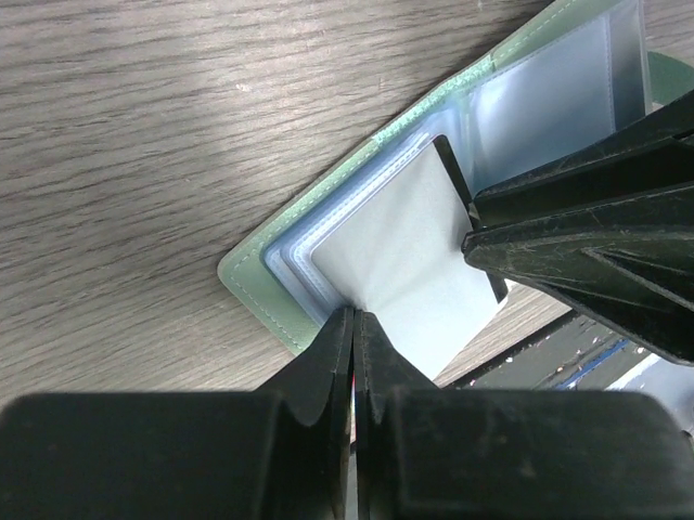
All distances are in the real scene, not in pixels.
distance from point (x=508, y=484) to point (x=14, y=387) is roughly 12.4 centimeters
distance from point (x=251, y=181) to point (x=259, y=155) is roughly 0.7 centimeters
distance from point (x=429, y=267) to point (x=432, y=43) is roughly 7.0 centimeters
The camera is separated from point (x=429, y=267) by 16.0 centimeters.
Point (x=251, y=181) lies at roughly 12.2 centimeters from the camera.
In this image, the depth of point (x=125, y=180) is roughly 10.5 centimeters.
